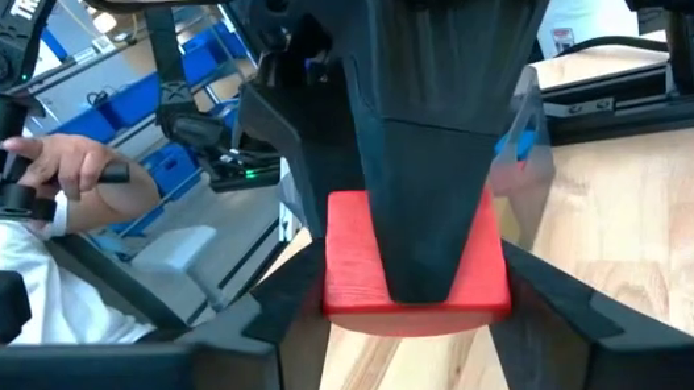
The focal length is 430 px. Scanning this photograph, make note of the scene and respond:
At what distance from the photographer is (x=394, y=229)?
0.083 meters

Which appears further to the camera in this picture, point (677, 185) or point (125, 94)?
point (125, 94)

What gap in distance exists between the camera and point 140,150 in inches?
122.11

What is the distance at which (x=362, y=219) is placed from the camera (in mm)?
96

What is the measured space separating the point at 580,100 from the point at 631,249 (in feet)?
0.568

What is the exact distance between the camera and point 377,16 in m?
0.080

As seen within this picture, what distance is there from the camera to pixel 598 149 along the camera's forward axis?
32.3 cm

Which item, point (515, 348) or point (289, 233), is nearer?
point (515, 348)

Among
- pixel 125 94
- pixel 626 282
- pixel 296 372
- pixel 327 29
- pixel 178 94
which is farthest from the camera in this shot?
pixel 125 94

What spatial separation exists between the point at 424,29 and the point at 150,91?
3.255 m

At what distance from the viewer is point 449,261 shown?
0.276ft

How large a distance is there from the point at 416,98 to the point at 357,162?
49 millimetres

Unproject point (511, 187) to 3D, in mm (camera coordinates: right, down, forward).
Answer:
(105, -5, 269)

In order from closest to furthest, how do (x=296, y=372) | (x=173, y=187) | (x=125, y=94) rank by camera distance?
1. (x=296, y=372)
2. (x=125, y=94)
3. (x=173, y=187)

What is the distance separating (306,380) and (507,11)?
0.278ft

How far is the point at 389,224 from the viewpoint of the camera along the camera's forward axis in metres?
0.083

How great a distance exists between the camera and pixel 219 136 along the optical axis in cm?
62.1

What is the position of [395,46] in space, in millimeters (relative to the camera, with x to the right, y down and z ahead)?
(9, -28, 81)

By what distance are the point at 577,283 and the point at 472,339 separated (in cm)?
18.7

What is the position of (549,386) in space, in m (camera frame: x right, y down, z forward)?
(0.035, 0.033, 0.072)

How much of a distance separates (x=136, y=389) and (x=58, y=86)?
3.313 metres

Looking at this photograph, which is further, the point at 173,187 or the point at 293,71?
the point at 173,187

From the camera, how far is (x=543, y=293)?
73 millimetres
